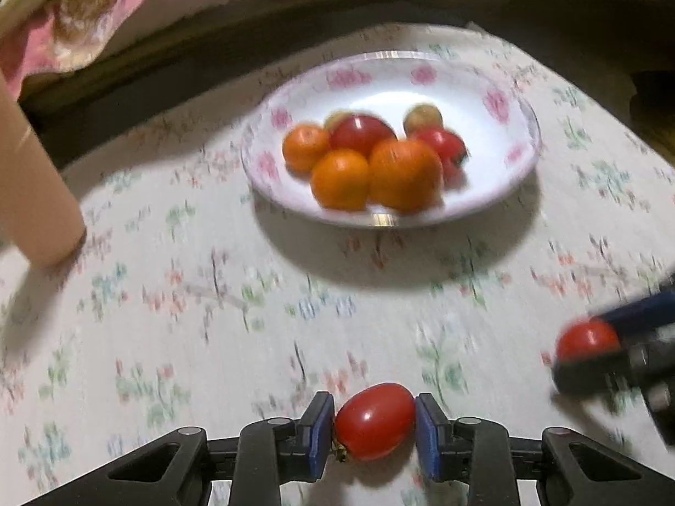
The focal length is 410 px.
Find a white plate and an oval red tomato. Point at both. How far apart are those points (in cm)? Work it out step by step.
White plate: pixel (494, 122), depth ≈ 25.1 cm
Oval red tomato: pixel (376, 419), depth ≈ 14.6 cm
Offset in the image plane ≈ 18.4 cm
Depth offset = 25.1 − 14.6 = 10.5 cm
Distance = √(offset in the image plane² + depth offset²) = √(18.4² + 10.5²) = 21.2 cm
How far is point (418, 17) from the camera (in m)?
0.341
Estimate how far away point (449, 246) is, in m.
0.220
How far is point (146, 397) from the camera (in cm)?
18.2
